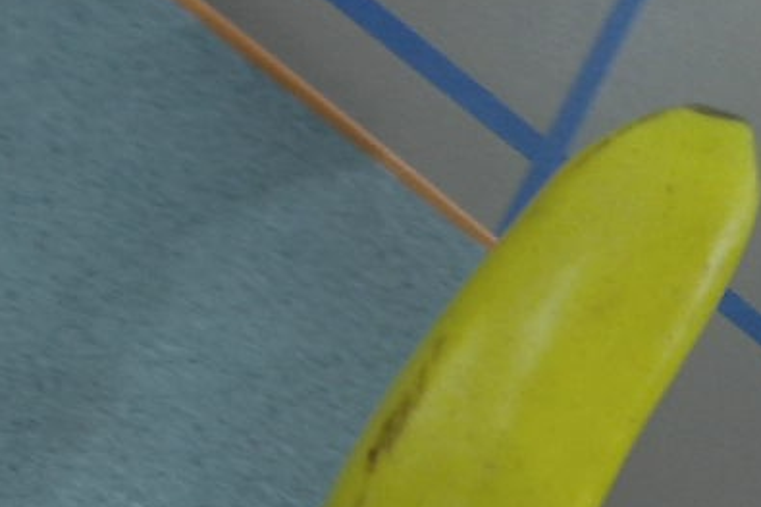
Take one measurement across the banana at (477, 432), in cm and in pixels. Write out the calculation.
Physical size ≈ 2.9 cm
Endpoints: (389, 391), (605, 492)
Apparent size = √((605 - 389)² + (492 - 391)²) = 238 px
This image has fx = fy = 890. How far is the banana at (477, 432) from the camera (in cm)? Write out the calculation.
Depth = focal length · physical size / apparent size = 890 · 2.9 / 238 = 10.8 cm
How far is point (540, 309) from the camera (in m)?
0.113
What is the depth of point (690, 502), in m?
0.340
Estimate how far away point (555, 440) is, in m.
0.107
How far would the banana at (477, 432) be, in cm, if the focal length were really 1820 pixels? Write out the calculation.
Depth = focal length · physical size / apparent size = 1820 · 2.9 / 238 = 22.2 cm
